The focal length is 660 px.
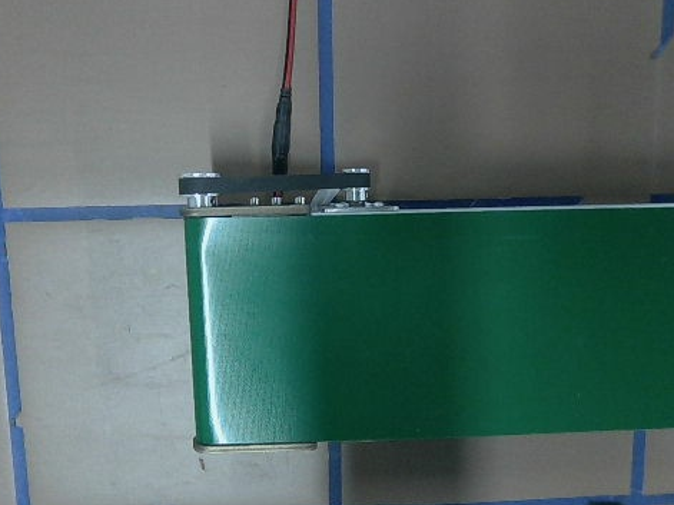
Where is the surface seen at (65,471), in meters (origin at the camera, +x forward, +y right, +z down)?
(0.501, -0.210, 0.169)

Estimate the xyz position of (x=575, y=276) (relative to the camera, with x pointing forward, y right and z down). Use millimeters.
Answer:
(428, 154, 16)

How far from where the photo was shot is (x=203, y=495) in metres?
0.509

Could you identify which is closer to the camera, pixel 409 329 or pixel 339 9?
pixel 409 329

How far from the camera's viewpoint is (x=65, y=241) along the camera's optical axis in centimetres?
47.9

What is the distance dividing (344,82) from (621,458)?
364mm

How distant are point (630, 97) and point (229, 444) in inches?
14.76

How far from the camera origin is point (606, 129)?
490 millimetres

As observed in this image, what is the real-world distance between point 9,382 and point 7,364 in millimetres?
15

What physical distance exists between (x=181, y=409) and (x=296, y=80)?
0.852ft

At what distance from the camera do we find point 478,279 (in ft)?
1.393

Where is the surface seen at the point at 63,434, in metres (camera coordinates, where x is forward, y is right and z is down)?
(0.498, -0.209, 0.139)

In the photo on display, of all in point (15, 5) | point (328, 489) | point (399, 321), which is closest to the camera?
point (399, 321)

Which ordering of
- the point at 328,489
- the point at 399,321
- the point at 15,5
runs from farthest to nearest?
the point at 328,489 → the point at 15,5 → the point at 399,321

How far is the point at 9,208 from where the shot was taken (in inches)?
18.66

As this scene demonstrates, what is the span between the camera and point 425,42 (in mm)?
476

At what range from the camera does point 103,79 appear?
46.6 centimetres

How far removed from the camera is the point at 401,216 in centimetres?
41.7

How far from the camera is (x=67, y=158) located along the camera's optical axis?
1.548 feet

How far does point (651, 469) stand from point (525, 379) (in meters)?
0.180

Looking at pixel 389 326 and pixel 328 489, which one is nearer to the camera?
pixel 389 326

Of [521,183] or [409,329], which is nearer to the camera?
[409,329]

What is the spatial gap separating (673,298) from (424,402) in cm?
17.6
